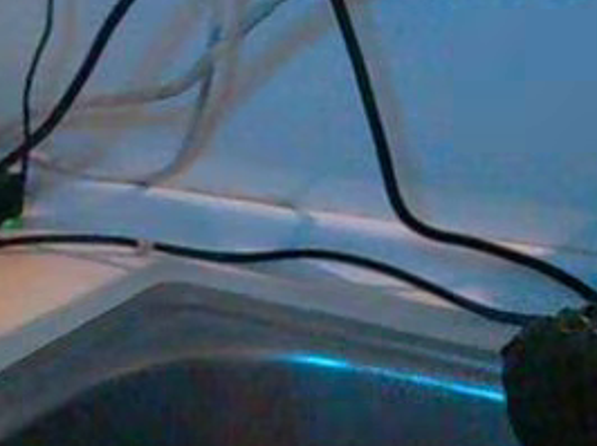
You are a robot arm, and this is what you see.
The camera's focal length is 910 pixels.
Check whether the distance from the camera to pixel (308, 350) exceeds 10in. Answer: yes
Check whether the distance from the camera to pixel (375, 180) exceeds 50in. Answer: no
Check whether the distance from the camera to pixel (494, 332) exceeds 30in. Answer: no
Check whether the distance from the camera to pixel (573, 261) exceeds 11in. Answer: yes
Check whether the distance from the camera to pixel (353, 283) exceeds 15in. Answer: yes
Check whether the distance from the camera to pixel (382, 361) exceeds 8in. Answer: yes
